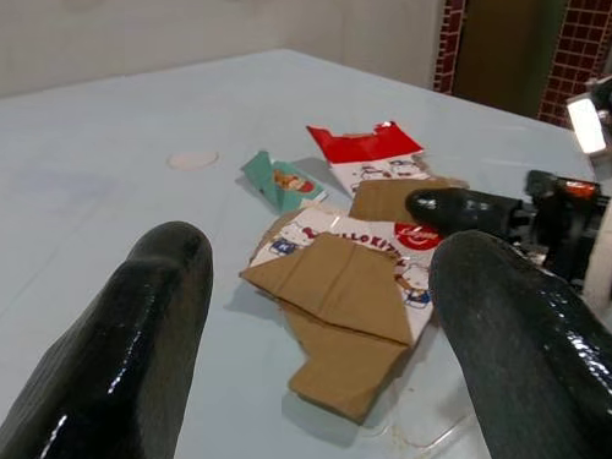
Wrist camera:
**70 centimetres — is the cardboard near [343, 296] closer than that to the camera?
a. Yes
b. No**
a. Yes

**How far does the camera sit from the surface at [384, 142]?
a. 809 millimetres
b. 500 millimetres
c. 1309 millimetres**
b. 500 millimetres

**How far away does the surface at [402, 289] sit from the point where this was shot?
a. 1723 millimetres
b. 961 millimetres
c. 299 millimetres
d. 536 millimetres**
c. 299 millimetres

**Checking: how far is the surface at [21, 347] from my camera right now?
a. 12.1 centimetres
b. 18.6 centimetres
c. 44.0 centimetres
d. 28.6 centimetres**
d. 28.6 centimetres

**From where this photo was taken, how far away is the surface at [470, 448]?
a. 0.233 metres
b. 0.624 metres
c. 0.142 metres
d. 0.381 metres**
a. 0.233 metres

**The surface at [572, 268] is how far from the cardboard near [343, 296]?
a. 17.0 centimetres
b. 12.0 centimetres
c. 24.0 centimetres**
b. 12.0 centimetres

